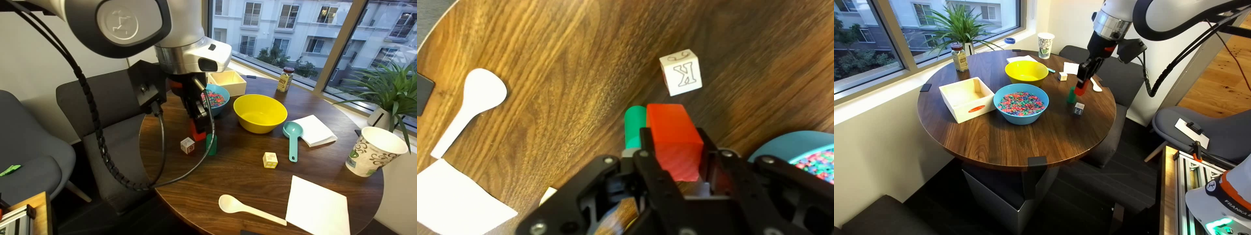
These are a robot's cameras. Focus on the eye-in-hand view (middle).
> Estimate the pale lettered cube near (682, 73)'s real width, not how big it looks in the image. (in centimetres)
3.2 cm
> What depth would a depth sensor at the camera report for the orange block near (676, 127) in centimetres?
15.4 cm
